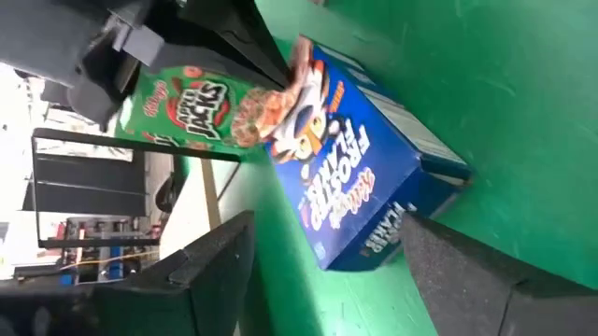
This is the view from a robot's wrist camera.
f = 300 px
How deep is the green box at (197, 102) relative to the fingertips, in the gripper's pointing direction (millimeters)? Just the number.
123

gripper cam: up or down to line up with the green box at (197, 102)?
up

Looking at the image, is the green box at (197, 102) situated on the gripper's left or right?
left

